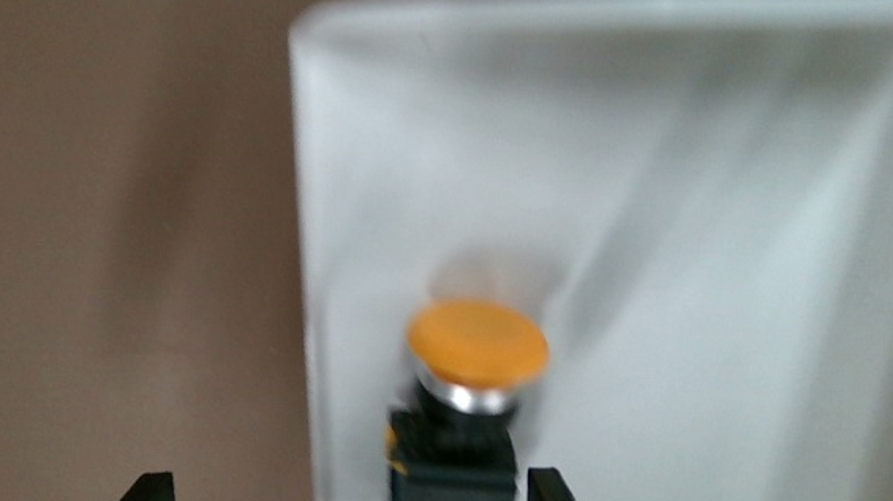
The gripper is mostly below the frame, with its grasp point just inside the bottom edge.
lateral gap from the fingertips to the yellow button seen at (474, 343)	Right 36 millimeters
range to the yellow button seen at (474, 343)	183 millimeters
